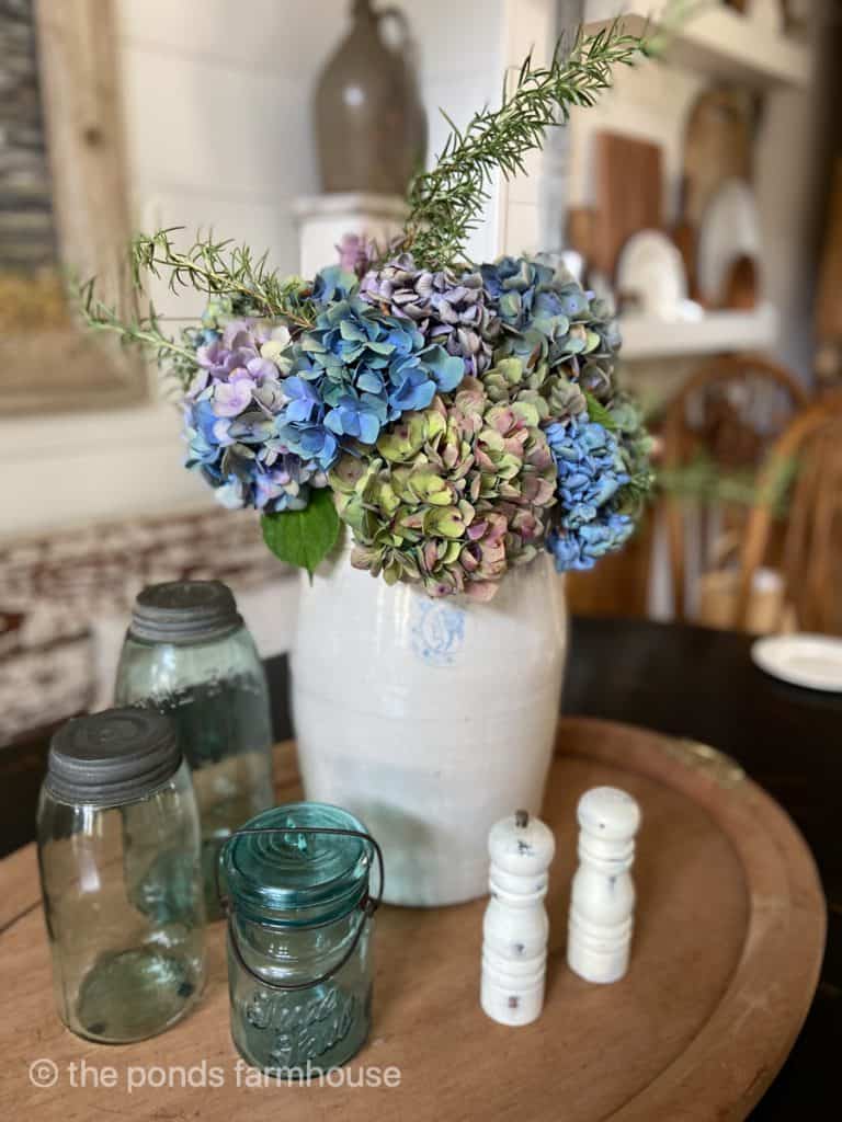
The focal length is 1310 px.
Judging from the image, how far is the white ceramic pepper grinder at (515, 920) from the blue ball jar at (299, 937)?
14.7 centimeters
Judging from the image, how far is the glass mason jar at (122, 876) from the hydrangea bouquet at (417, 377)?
44.1 centimeters
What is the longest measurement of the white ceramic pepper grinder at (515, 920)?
14.2 centimeters
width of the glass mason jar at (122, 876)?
11.0 centimeters
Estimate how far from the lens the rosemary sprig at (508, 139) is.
88.9 centimeters
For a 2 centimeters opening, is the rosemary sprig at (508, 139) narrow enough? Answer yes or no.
No
